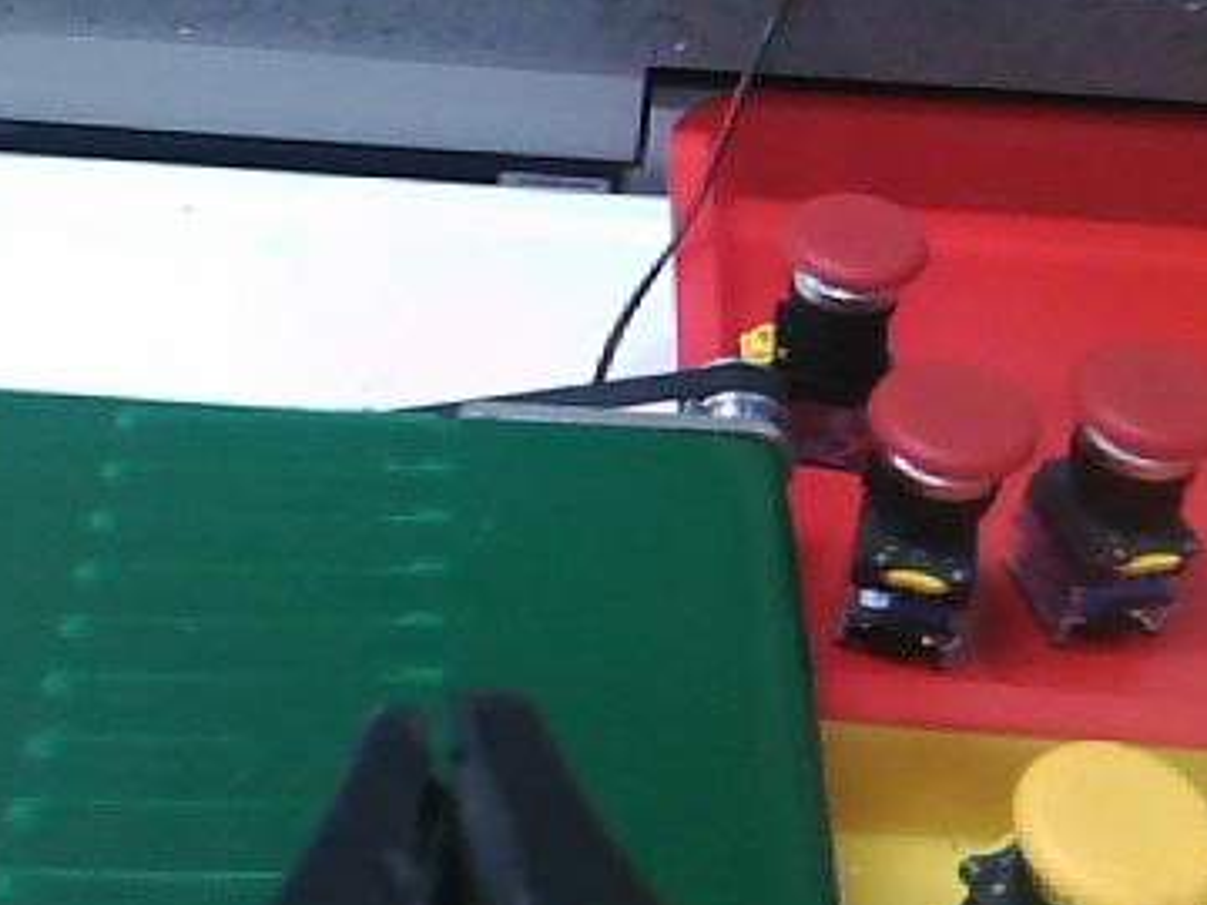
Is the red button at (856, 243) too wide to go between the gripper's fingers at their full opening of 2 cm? Yes.
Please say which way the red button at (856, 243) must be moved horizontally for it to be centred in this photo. Left.
